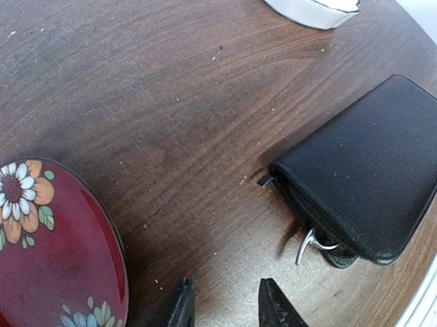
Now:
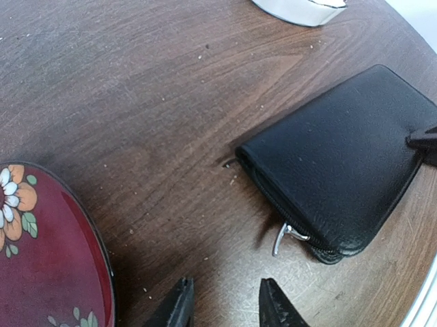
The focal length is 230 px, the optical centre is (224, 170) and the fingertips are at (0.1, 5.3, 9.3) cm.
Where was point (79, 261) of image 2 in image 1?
[95, 254]
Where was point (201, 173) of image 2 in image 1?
[213, 172]
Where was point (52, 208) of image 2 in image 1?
[69, 202]
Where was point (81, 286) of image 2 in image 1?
[96, 277]
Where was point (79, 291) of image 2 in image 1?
[94, 282]
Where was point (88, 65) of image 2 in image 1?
[103, 62]
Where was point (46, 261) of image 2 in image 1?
[62, 253]
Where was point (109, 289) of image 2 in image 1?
[124, 280]
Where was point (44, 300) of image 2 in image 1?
[59, 289]
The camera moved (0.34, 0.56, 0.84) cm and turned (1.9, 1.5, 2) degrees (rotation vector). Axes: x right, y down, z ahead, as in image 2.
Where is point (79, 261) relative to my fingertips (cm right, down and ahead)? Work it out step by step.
Match in image 1: (95, 254)
Lens distortion: too large to triangulate
Depth by eye ≈ 10.9 cm
Right of the camera ≈ -8.5 cm
Down from the camera ≈ 5.4 cm
Offset = (right, down, depth) − fingertips = (-8.5, 5.4, 10.9) − (0.1, 5.3, 9.3) = (-8.6, 0.1, 1.6) cm
If I closed now, would that point be between the fingertips? no
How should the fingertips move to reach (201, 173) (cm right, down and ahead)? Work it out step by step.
Match in image 1: (213, 172)
Lens distortion: small
With the camera's turn undone = (213, 172) rotated by (-1.9, -1.5, -2) degrees = (207, 180)
Disparity in y = 180 − 173 = 7 px, too small to triangulate
Depth by eye ≈ 15.3 cm
Right of the camera = (x − centre x) × depth ÷ focal length = (201 − 224) × 15.3 ÷ 230 = -1.5 cm
Down from the camera = (y − centre y) × depth ÷ focal length = (173 − 170) × 15.3 ÷ 230 = 0.2 cm
Offset = (right, down, depth) − fingertips = (-1.5, 0.2, 15.3) − (0.1, 5.3, 9.3) = (-1.6, -5.1, 6.0) cm
If I closed now, would that point be between the fingertips? no
